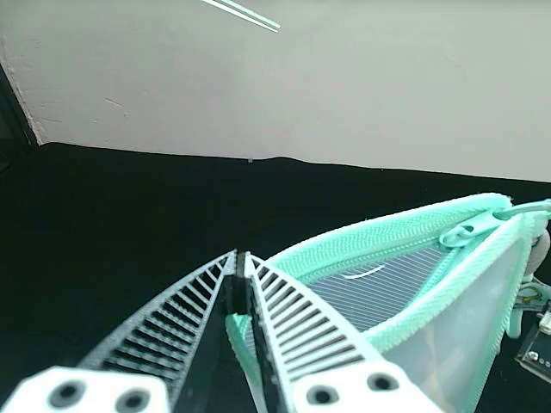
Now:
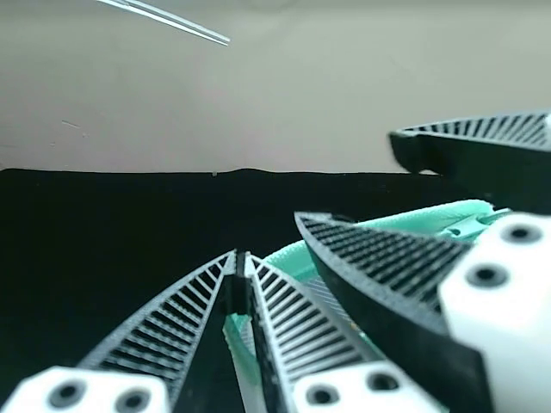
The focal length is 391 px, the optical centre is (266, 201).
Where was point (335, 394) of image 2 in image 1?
on the gripper
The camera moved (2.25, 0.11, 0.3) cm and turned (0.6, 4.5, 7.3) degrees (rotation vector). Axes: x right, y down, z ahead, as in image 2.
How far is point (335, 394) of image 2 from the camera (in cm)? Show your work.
In image 1: it moves with the camera, so can't triangulate
Depth by eye ~ 7.3 cm
